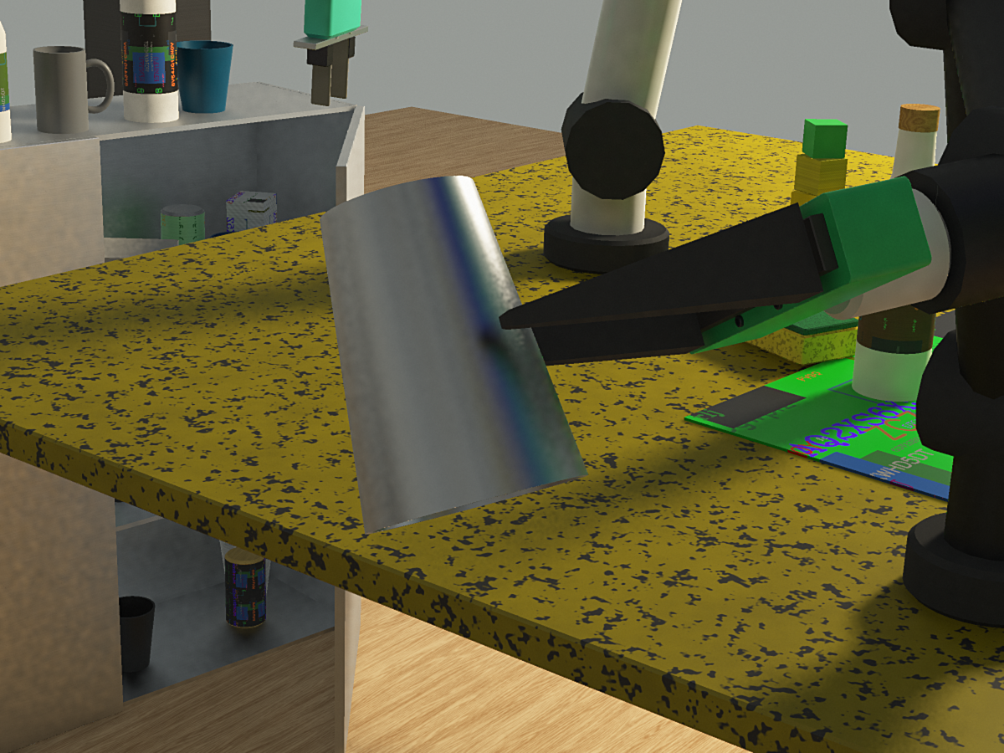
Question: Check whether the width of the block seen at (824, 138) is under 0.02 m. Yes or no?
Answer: no

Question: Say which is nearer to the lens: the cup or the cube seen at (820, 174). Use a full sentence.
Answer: When the cup and the cube seen at (820, 174) are compared by distance to the camera, the closer is the cup.

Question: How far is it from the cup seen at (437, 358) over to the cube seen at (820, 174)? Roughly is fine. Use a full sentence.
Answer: Measured point to point, the cup seen at (437, 358) and the cube seen at (820, 174) are 1.3 m apart.

